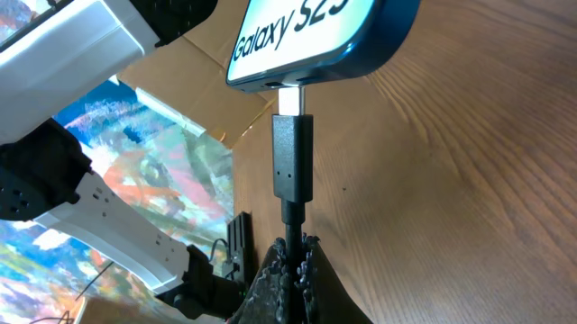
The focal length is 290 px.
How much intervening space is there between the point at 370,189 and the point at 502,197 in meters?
0.17

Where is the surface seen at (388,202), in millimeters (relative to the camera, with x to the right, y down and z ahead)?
(147, 60, 420)

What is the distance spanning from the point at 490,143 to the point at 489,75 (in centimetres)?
11.3

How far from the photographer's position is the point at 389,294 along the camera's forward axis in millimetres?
350

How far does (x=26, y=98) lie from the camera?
230 millimetres

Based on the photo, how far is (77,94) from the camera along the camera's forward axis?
0.24m

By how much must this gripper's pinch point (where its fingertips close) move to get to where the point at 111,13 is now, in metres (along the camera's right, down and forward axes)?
(-0.123, -0.139, 0.110)

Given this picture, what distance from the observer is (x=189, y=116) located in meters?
0.90

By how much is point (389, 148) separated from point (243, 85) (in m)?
0.42

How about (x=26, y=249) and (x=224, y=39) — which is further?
(x=26, y=249)

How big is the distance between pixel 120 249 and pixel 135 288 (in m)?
1.21

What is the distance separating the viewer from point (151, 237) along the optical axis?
388mm

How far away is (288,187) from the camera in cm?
9.0

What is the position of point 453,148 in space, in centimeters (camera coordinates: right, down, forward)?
(22.2, -1.5, 38.6)

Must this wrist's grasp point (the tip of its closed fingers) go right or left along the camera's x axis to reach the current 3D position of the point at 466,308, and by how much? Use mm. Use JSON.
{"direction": "right", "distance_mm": 180}

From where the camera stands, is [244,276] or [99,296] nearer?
[244,276]

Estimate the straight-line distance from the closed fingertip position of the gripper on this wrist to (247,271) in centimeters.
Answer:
49.0

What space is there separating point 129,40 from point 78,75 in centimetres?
5.3

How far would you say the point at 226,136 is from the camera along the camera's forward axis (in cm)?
96.3

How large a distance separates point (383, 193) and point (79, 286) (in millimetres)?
1501

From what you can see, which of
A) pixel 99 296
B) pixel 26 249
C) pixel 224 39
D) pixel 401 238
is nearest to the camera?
pixel 401 238

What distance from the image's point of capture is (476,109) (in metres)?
0.39

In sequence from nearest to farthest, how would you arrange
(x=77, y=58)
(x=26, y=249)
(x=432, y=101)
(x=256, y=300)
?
(x=256, y=300)
(x=77, y=58)
(x=432, y=101)
(x=26, y=249)

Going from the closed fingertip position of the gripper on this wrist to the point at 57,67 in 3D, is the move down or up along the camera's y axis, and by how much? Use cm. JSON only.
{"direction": "up", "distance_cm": 10.6}

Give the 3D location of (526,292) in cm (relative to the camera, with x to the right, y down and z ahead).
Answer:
(21.8, 12.0, 26.1)

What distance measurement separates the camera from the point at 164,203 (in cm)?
111.4

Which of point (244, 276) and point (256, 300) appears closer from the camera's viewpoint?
point (256, 300)
